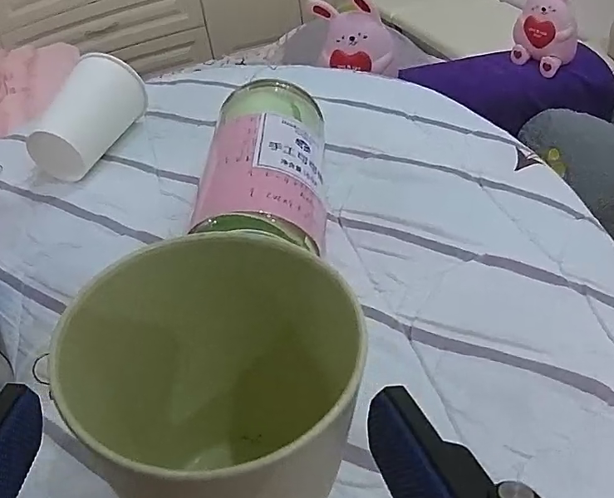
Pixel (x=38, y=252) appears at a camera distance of 296 millimeters.
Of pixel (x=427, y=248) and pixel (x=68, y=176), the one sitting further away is pixel (x=68, y=176).
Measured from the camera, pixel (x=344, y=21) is 633 millimeters away.
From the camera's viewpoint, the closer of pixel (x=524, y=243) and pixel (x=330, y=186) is pixel (x=524, y=243).
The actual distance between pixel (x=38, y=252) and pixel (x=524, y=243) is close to 295 millimeters.
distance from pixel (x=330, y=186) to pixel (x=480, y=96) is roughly 502 millimeters
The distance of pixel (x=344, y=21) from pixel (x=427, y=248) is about 468 millimeters.
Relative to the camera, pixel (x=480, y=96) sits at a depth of 714 millimeters.
